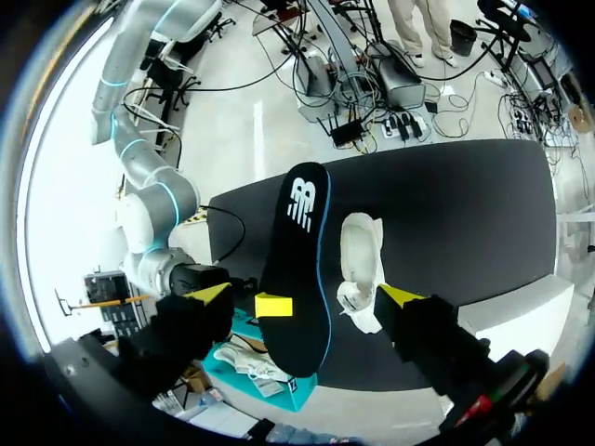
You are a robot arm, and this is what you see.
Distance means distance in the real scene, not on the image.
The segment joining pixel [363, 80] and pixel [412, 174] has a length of 0.89 meters.
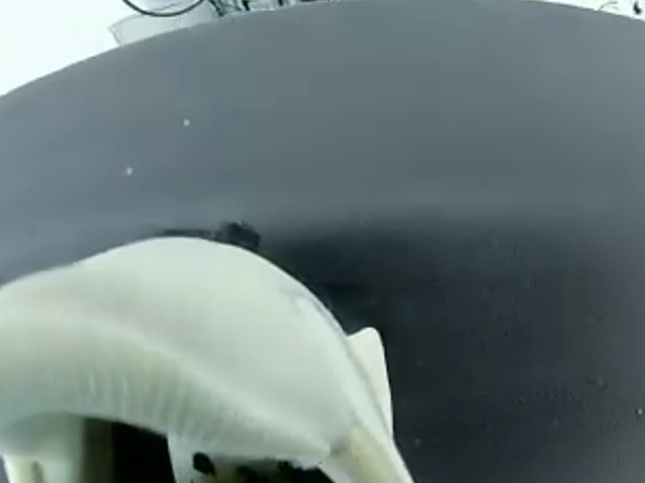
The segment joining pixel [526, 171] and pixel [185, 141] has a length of 0.14 meters.
